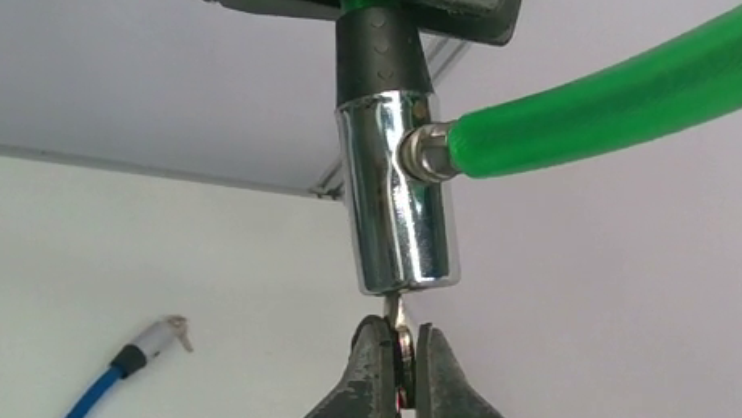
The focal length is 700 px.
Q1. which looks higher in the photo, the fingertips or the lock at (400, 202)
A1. The lock at (400, 202).

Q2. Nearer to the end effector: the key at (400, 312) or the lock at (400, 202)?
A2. The key.

